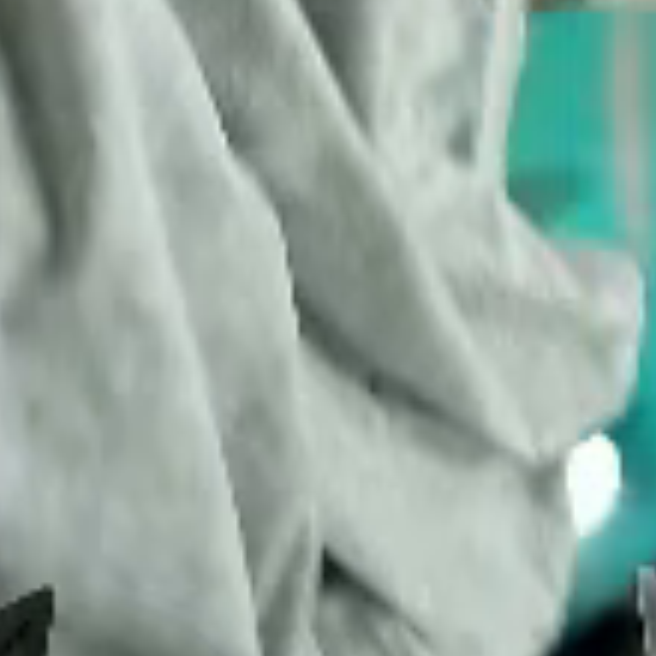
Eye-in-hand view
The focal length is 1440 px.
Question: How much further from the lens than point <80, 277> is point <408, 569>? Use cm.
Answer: 12 cm farther.

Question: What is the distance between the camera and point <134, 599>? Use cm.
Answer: Estimated at 35 cm.

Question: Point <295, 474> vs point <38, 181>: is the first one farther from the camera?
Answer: yes

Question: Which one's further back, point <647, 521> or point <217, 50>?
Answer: Point <647, 521> is the more distant one.

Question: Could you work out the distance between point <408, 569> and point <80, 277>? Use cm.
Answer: About 17 cm, straight-line.

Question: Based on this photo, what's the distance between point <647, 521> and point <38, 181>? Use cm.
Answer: I get 37 cm.

